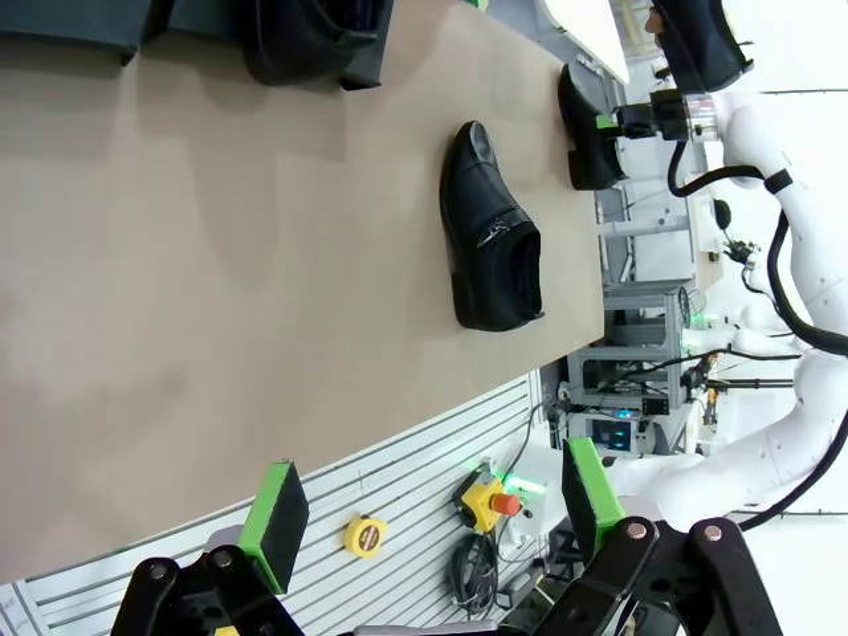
The depth of the yellow tape measure at pixel (366,533) is 641 millimeters.
Measured across, the shoe at pixel (493,237) comes to 104 millimeters.
The camera's distance to the shoe at pixel (493,237) comes out to 548 millimeters.
